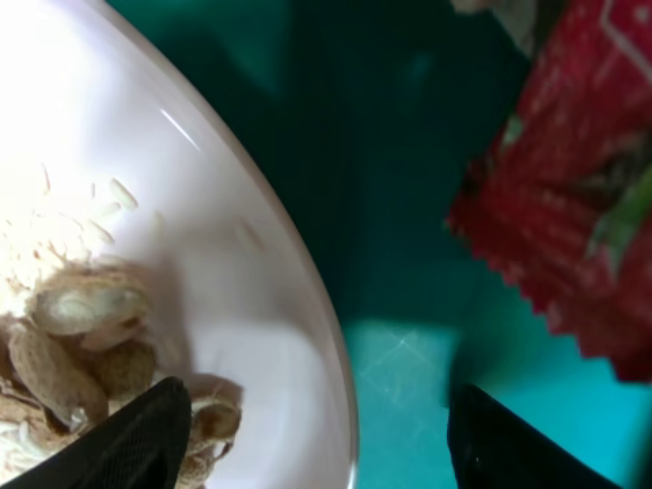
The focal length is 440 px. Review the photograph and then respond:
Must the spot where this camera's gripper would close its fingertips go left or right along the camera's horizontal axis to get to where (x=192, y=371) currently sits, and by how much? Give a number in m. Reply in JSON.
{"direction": "left", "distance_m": 0.027}

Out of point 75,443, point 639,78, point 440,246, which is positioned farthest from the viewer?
point 440,246

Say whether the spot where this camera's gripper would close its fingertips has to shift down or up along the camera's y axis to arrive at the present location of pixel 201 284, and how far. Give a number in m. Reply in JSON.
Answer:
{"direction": "up", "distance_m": 0.026}

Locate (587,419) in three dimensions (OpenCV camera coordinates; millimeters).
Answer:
(58, 38, 97)

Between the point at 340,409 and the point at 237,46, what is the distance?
0.072 meters

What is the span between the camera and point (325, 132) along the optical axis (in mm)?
80

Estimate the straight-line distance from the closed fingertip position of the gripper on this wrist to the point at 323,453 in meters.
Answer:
0.012

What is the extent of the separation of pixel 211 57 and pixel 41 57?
29 millimetres

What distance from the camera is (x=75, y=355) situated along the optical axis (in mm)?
89

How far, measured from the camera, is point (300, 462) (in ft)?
0.330

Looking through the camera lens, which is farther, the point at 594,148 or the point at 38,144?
the point at 38,144

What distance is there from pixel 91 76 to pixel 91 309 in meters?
0.043

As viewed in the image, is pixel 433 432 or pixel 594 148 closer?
pixel 594 148

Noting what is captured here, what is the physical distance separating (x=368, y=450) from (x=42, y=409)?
0.073m

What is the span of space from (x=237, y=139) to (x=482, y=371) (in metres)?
0.070

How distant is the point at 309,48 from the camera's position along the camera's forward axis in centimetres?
7.5

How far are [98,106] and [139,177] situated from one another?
14 mm

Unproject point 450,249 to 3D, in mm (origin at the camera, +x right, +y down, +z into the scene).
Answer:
(24, 1, 85)

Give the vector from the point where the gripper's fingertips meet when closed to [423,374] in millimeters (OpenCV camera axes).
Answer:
(24, -5, 2)

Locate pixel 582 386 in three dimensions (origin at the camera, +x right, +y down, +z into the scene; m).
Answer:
(0.054, 0.030, 0.094)

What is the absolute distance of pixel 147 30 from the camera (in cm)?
7.6

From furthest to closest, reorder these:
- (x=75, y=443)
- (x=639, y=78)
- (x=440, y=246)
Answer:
(x=440, y=246) → (x=75, y=443) → (x=639, y=78)

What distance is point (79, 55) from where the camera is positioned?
2.90 inches

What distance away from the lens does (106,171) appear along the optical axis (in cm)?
8.1

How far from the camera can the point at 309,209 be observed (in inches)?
3.37

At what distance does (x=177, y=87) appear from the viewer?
76 millimetres

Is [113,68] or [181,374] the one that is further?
[181,374]
